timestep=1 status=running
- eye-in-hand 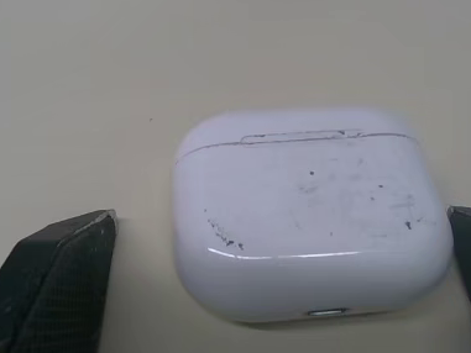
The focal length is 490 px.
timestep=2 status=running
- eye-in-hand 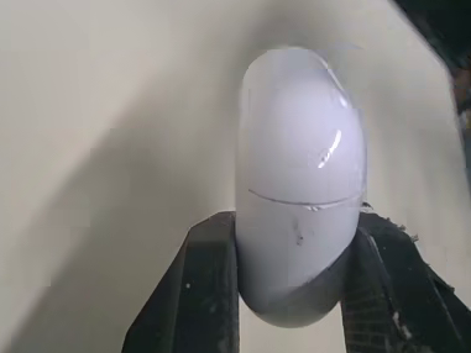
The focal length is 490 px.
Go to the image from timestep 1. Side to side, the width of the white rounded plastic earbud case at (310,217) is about 5.0 cm.
